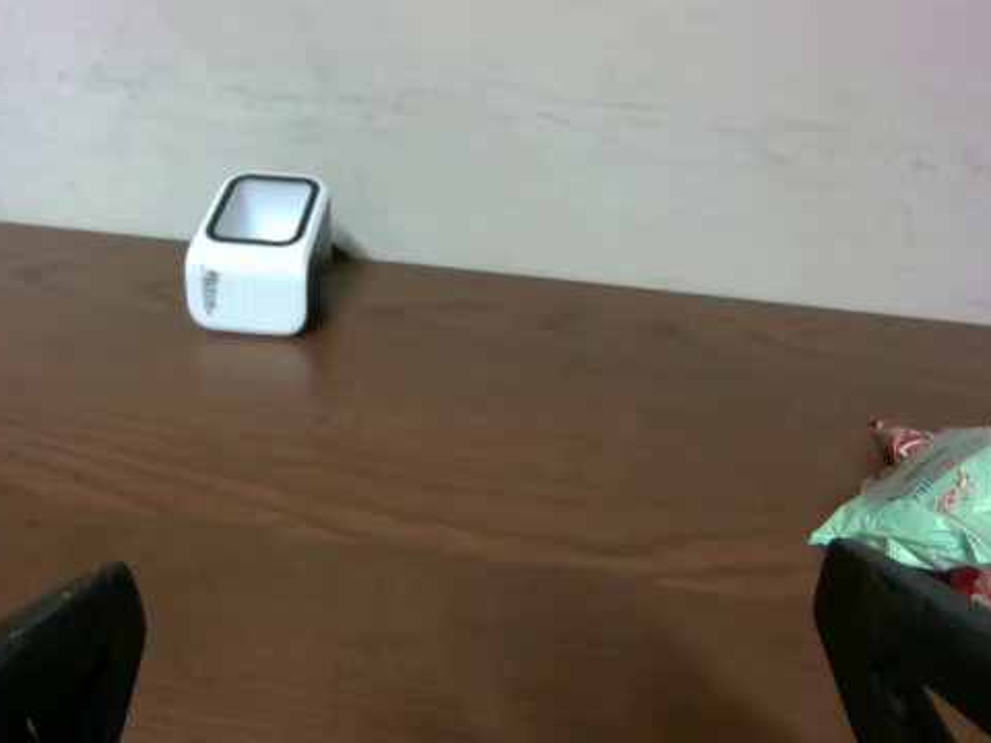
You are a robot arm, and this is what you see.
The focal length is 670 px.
The fingertips would draw even with the mint-green packet after a forward move of 19.8 centimeters.
For alignment with the mint-green packet, the direction of travel is right.
